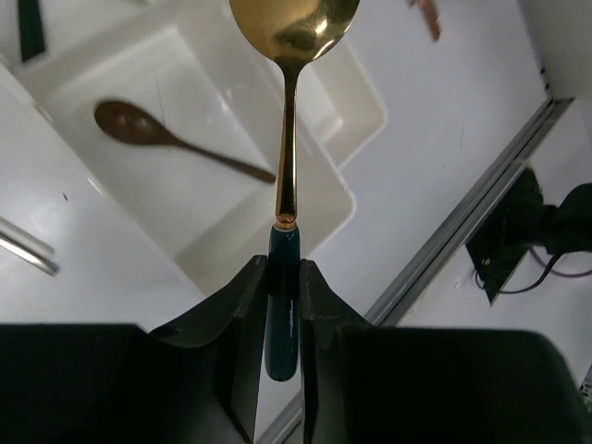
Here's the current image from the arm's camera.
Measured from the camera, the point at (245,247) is 14 inches away.
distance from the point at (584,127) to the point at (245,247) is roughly 27 inches
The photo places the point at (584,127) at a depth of 26 inches.
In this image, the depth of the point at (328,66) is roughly 14 inches.
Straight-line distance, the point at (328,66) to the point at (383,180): 6 inches.
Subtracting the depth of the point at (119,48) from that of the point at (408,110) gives 7 inches.
